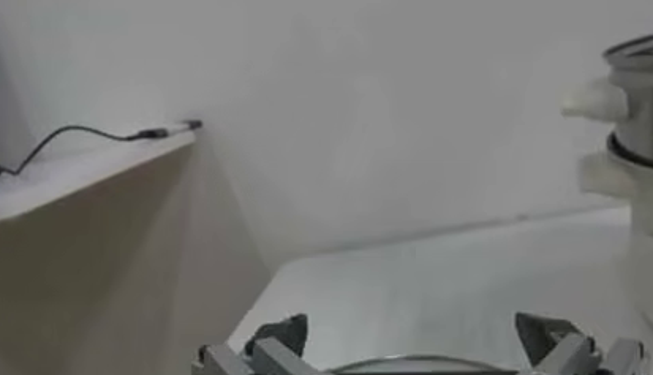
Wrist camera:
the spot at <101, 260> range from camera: 863 millimeters
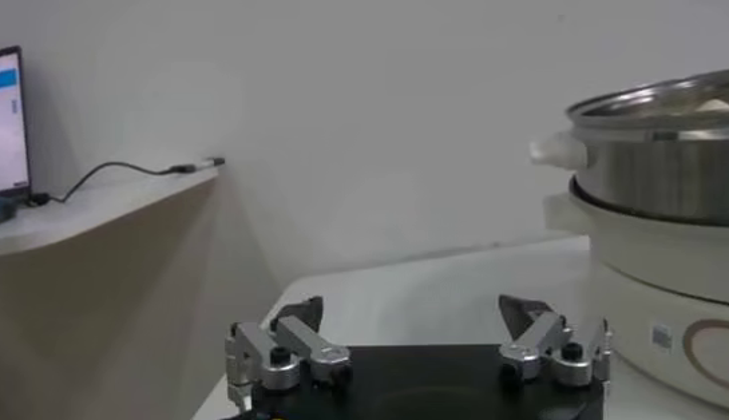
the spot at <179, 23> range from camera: 691 millimeters
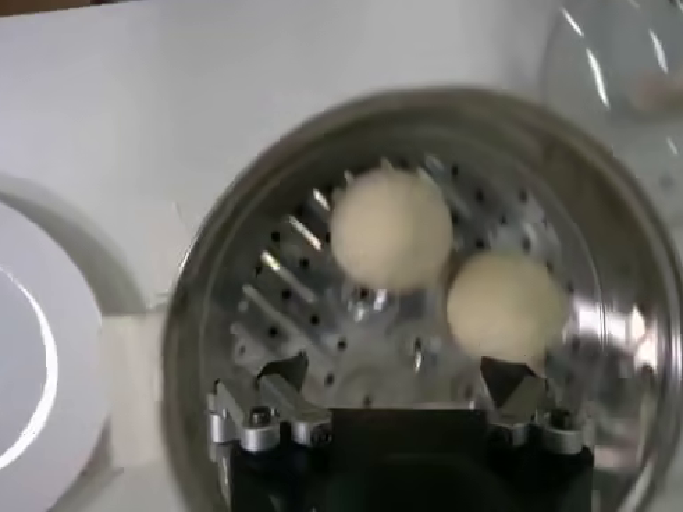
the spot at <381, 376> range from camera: 310 millimeters
